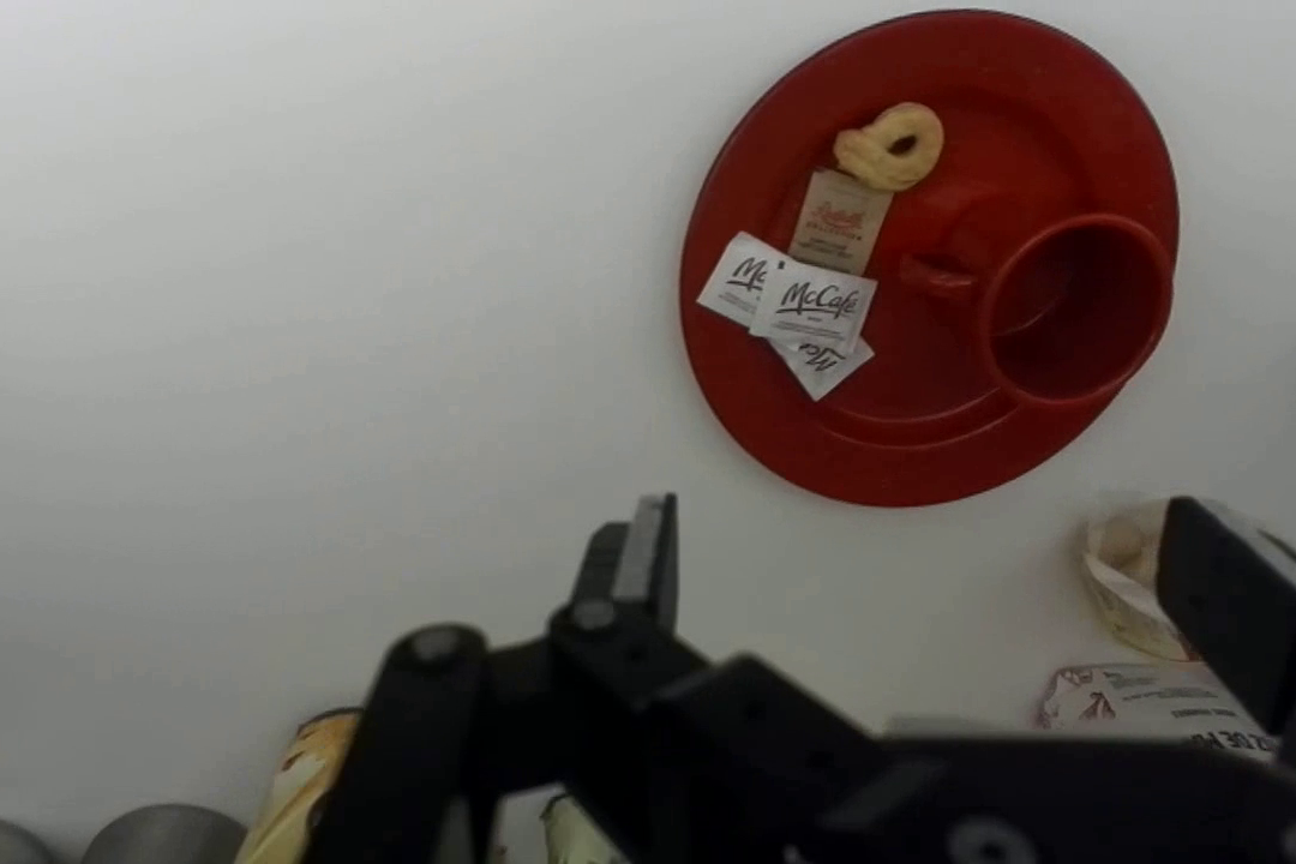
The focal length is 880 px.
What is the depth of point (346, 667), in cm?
54.2
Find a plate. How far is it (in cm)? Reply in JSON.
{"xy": [893, 474], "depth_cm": 51.9}
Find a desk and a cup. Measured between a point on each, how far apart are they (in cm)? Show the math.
Desk: at (340, 335), depth ≈ 45.1 cm
Cup: at (1079, 315), depth ≈ 47.7 cm
Difference across the image ≈ 38.9 cm
Depth difference = 47.7 − 45.1 = 2.6 cm
Distance = √(difference across the image² + depth difference²) = √(38.9² + 2.6²) = 39.0 cm
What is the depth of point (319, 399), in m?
0.464
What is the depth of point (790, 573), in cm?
55.1
